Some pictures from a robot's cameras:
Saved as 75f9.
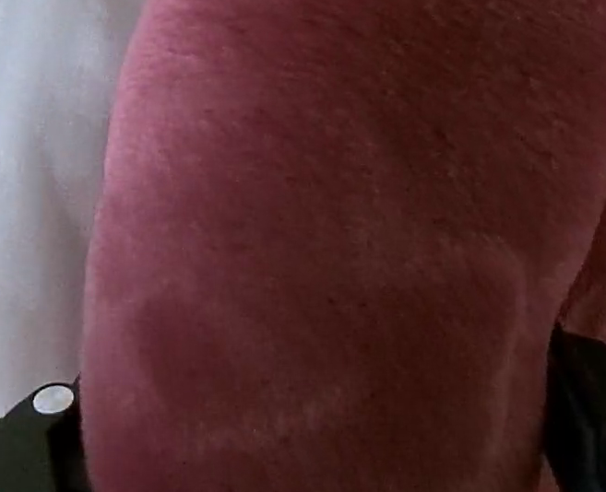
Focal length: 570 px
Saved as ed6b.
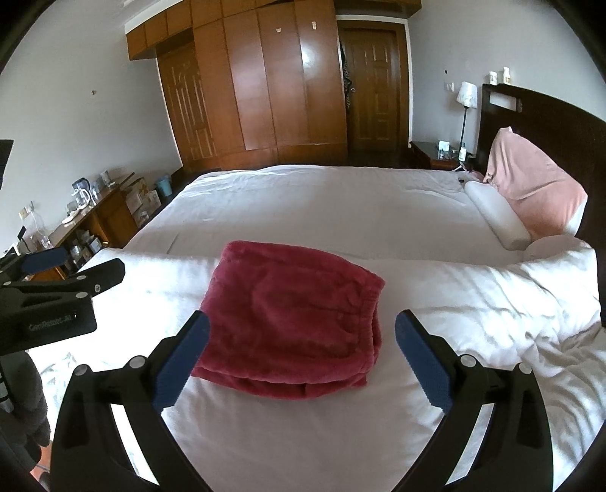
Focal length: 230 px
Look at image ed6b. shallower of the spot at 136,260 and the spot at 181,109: spot at 136,260
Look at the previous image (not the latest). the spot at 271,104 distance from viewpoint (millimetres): 71
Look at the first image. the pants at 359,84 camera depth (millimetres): 71
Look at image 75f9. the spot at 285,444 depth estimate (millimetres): 74
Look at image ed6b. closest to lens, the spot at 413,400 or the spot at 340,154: spot at 413,400
